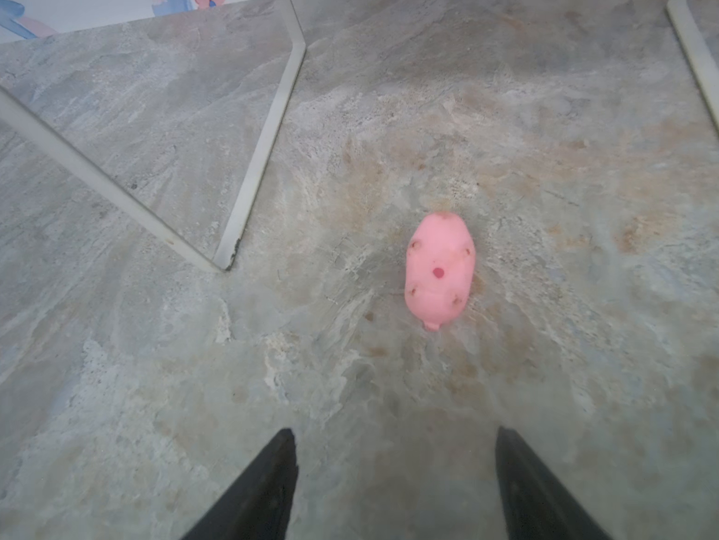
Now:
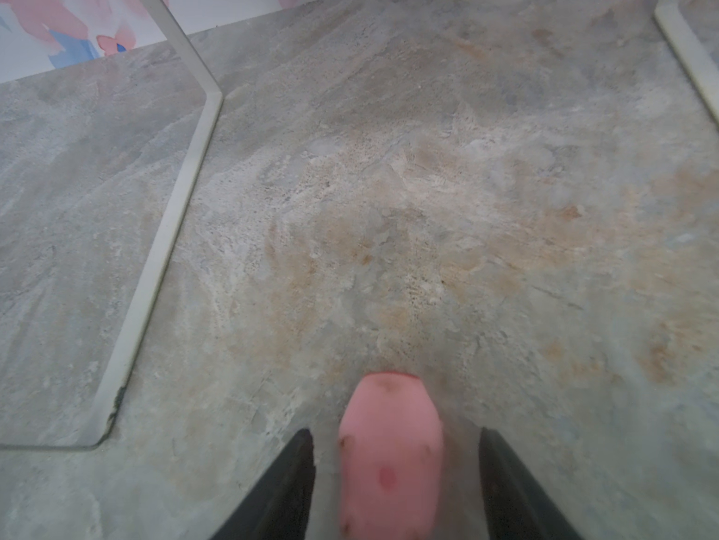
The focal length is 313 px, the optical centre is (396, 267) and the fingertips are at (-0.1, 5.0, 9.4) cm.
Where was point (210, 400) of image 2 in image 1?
[304, 248]
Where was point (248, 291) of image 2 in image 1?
[330, 183]
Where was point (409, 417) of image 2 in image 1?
[457, 235]
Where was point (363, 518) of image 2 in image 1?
[424, 285]
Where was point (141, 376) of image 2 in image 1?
[251, 232]
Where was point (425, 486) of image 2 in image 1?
[463, 277]
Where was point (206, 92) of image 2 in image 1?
[293, 42]
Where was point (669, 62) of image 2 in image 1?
[672, 43]
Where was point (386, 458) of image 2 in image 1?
[440, 258]
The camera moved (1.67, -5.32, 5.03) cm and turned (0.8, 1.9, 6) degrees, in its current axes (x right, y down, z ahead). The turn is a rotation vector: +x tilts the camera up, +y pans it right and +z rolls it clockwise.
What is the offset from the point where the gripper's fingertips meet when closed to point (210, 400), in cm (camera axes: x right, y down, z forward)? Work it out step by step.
Match in image 1: (304, 248)
Lens distortion: small
With the camera's turn undone = (304, 248) rotated by (-0.8, -1.9, -6) degrees = (291, 263)
Parallax in y = 263 - 400 = -137 px
Pixels from centre = 263 - 267 = -4 px
Depth = (focal length * move down - pixels from centre * move ahead) / parallax = (313 * (-5.32) - (-4) * 5.03) / (-137) = (-1665.16 - (-20.12)) / (-137) = -1645.04 / (-137) = 12.0 cm
Right of the camera ≈ -7.1 cm
Down from the camera ≈ 4.8 cm
Offset = (right, down, depth) - fingertips = (-7.1, 4.8, 12.0) - (-0.1, 5.0, 9.4) = (-7.0, -0.2, 2.6) cm
Would closing now pinch that exact spot? no
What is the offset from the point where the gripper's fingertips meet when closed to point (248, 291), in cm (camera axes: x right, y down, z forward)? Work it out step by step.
Match in image 1: (330, 183)
Lens distortion: small, but non-square pixels can throw off triangulation
Depth ≈ 14.8 cm
Right of the camera ≈ -6.9 cm
Down from the camera ≈ 1.0 cm
Offset = (right, down, depth) - fingertips = (-6.9, 1.0, 14.8) - (-0.1, 5.0, 9.4) = (-6.8, -4.0, 5.4) cm
Would closing now pinch that exact spot? no
